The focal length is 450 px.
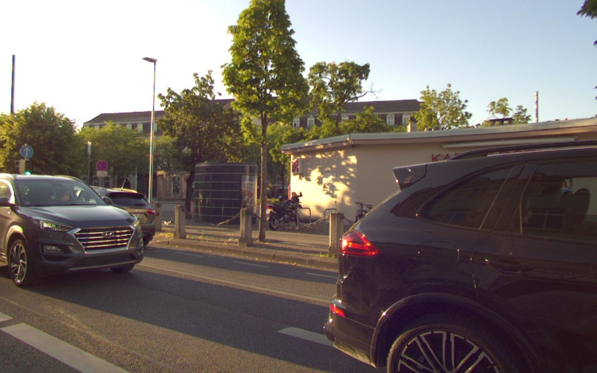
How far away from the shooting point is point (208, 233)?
16.0 metres

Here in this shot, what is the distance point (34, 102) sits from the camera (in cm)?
2934

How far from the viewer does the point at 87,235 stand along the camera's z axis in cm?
621

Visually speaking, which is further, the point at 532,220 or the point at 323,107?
the point at 323,107

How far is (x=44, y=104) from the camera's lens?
29074mm

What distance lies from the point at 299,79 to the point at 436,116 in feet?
82.5

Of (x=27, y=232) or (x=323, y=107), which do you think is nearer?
(x=27, y=232)

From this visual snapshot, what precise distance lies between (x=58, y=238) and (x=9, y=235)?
98 centimetres

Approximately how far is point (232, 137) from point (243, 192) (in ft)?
27.7

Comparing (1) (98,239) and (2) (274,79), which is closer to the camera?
(1) (98,239)

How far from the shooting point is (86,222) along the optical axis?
6178 mm

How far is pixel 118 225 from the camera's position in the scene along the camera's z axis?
6495 mm

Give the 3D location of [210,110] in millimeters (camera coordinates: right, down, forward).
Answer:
(-4466, -3714, 22056)

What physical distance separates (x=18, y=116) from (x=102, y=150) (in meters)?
46.0

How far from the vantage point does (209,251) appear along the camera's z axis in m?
12.1

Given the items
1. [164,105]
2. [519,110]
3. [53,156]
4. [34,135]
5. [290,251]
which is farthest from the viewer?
[519,110]

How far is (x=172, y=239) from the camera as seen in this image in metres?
14.0

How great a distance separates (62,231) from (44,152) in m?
26.2

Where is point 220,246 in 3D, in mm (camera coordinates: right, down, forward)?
(-2177, 1607, 12239)

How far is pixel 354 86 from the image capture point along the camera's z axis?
29.0 m

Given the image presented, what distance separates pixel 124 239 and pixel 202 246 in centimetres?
580

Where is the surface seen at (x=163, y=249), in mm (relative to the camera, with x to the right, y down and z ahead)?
(-3708, 1691, 11985)

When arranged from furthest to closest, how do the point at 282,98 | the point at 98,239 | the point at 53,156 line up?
the point at 53,156 > the point at 282,98 > the point at 98,239
